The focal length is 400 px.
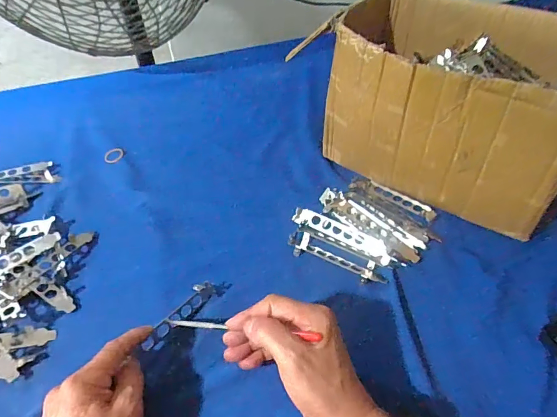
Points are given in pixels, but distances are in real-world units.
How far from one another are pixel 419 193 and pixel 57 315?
1.482ft

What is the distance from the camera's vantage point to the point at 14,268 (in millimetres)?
473

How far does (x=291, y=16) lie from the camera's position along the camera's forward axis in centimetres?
105.2

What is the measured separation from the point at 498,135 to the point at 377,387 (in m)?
0.279

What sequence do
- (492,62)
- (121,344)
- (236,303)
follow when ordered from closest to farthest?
(121,344) < (236,303) < (492,62)

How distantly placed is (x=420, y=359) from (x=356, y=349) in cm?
6.0

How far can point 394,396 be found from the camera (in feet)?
1.198

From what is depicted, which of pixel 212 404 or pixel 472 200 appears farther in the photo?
pixel 472 200

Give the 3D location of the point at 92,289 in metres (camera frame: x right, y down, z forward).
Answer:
(-0.214, 0.094, 0.464)

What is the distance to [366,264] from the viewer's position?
0.465 meters

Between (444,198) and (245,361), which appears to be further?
(444,198)

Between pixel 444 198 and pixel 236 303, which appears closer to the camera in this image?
pixel 236 303

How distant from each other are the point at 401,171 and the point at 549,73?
220 millimetres

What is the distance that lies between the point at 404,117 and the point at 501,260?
213mm

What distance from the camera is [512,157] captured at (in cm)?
42.2

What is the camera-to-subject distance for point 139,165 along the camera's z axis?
24.30 inches

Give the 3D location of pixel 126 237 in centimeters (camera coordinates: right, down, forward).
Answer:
(-19.5, 3.7, 51.6)

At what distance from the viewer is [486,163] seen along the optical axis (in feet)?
1.445

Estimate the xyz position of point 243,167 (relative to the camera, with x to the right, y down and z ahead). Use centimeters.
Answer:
(-5.2, -6.1, 59.7)

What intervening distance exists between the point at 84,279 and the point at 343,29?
1.360ft

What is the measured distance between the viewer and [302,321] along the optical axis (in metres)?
0.325

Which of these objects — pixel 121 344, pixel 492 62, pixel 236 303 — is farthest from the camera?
pixel 492 62

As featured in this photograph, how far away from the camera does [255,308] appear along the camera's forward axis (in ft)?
1.131
